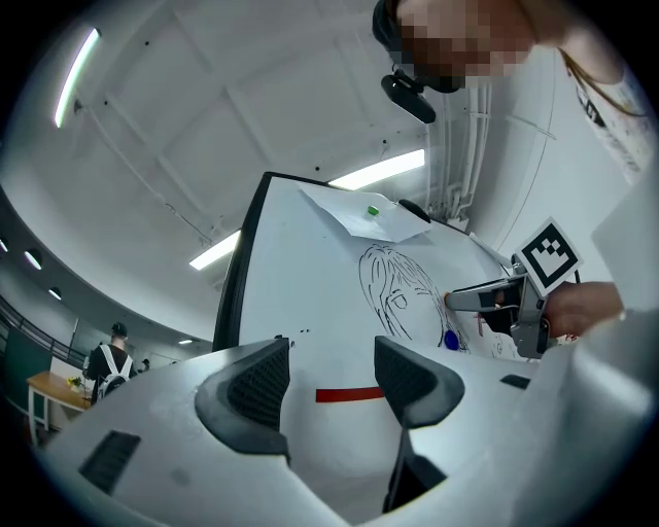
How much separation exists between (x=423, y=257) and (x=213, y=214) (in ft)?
10.466

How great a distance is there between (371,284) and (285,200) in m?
0.215

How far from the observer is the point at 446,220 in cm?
238.9

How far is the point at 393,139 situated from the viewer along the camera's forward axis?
6.225ft

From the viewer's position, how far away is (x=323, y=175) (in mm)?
2255

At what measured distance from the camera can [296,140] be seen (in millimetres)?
1781

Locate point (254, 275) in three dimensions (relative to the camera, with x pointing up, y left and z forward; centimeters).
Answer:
(-1.3, 8.1, 15.4)

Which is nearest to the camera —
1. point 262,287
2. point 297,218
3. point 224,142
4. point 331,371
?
point 331,371

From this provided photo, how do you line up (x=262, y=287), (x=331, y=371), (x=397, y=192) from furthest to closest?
(x=397, y=192) → (x=262, y=287) → (x=331, y=371)

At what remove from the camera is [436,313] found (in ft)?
0.660

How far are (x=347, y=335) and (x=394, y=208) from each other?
38.7 centimetres

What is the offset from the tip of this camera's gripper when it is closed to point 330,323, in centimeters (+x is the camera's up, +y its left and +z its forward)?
(-0.6, 1.0, 3.6)

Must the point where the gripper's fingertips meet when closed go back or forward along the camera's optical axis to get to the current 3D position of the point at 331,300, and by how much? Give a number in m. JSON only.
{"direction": "forward", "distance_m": 0.055}

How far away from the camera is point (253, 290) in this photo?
14.3cm

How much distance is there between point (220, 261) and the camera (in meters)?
3.048

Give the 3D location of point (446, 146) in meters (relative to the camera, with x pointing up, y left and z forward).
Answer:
(1.676, -1.651, 1.626)

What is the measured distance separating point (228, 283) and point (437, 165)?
10.708ft

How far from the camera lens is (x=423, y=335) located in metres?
0.168

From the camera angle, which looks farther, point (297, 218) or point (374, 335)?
point (297, 218)

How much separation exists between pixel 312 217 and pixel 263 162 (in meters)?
2.358

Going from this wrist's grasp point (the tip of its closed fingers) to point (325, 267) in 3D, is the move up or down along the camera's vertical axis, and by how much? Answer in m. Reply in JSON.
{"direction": "up", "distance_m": 0.048}

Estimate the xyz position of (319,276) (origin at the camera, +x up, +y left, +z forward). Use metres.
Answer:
(-0.016, 0.014, 0.182)

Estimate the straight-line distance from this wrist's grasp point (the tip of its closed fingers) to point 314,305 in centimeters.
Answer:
5.2

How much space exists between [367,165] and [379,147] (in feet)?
3.185

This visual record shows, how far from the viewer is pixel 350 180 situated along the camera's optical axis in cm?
152.1

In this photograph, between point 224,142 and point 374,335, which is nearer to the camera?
point 374,335

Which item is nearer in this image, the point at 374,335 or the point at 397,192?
the point at 374,335
